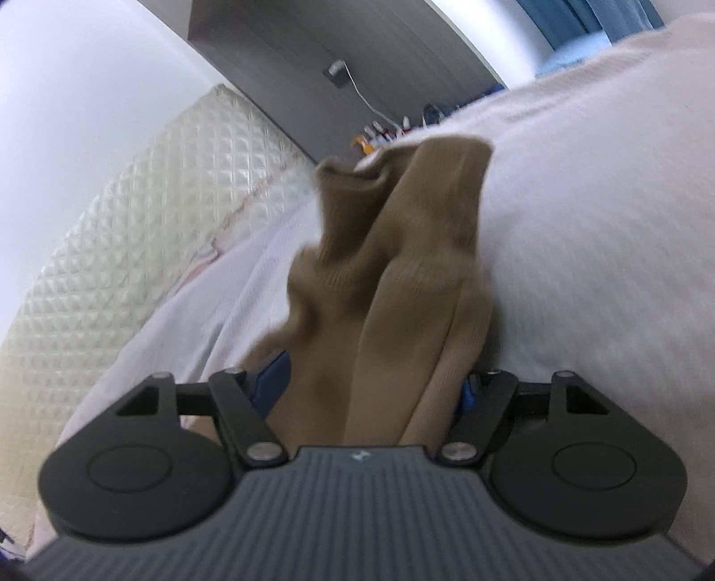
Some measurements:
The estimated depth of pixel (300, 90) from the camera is 1158 mm.
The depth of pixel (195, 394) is 82 mm.
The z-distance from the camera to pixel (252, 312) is 470 mm.
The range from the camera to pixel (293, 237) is 558 mm.
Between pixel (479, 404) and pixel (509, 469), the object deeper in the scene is pixel (479, 404).
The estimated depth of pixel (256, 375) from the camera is 104 mm.
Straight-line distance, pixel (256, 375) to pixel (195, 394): 25 mm.
